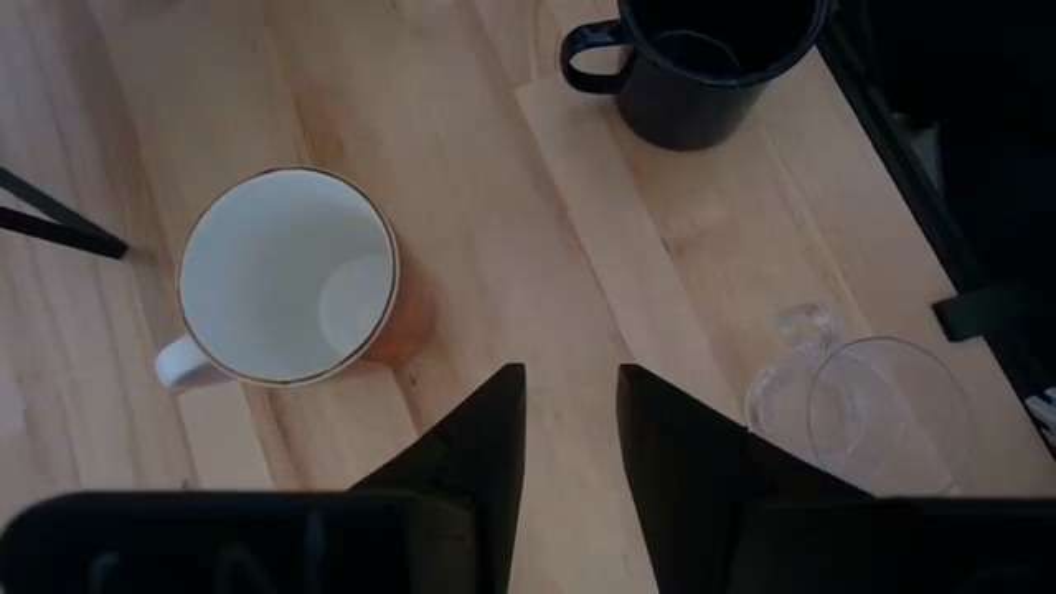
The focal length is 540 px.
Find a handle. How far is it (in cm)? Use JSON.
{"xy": [185, 370], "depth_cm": 23.2}
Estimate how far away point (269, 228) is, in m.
0.23
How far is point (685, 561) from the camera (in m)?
0.07
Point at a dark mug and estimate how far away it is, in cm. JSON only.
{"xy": [705, 48], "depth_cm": 35.1}
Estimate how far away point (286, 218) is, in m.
0.23
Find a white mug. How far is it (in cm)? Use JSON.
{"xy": [287, 278], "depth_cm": 22.6}
